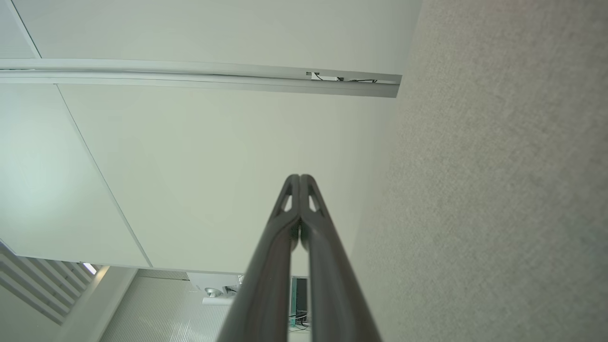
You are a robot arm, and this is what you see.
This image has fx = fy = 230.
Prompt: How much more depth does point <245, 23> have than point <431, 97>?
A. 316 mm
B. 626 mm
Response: A

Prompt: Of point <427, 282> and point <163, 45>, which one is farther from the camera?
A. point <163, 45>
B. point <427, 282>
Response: A

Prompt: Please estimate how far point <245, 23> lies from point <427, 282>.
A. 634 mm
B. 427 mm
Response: A

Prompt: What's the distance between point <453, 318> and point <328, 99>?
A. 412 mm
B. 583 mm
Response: B

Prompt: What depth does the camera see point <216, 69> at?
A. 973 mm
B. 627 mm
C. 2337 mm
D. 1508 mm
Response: B

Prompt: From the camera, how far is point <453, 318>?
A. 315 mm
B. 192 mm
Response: B

